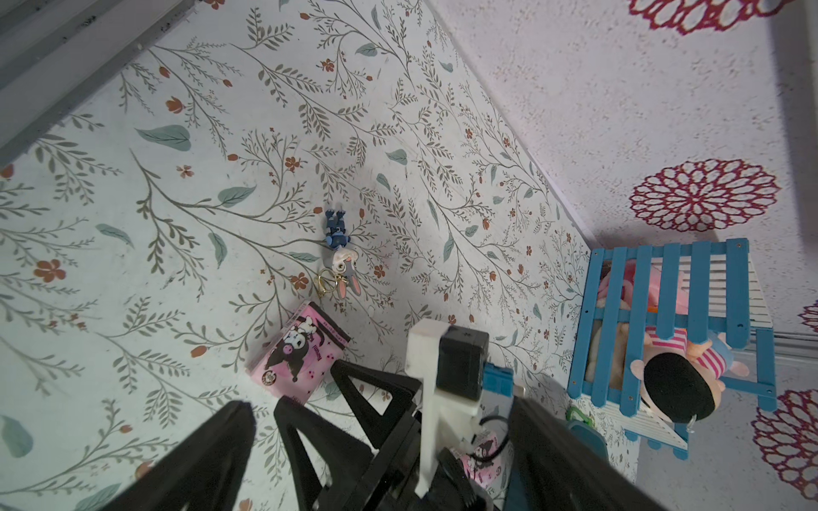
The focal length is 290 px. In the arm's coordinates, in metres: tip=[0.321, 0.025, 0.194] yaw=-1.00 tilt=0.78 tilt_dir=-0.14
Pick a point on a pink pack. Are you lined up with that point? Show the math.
Pink pack: at (288, 368)
Going straight down, the gripper lands at: (277, 336)
Offset right in the image ≈ 0.009 m
Offset up in the image ≈ -0.023 m
Image right, in the arm's axes = (cos(yaw), sin(yaw)) = (cos(-1.00), sin(-1.00)) = (0.540, -0.841)
Image up, in the arm's axes = (-sin(yaw), cos(yaw)) = (0.841, 0.540)
Move = offset right × image right + offset up × image up = 0.009 × (0.540, -0.841) + (-0.023) × (0.841, 0.540) = (-0.014, -0.020) m
Goal = tip + move = (0.321, 0.025) + (-0.014, -0.020) = (0.307, 0.005) m
Length of the move = √((-0.014)² + (-0.020)²) = 0.024 m
Lined up (within 0.02 m)? 0.024 ≥ 0.02, so no
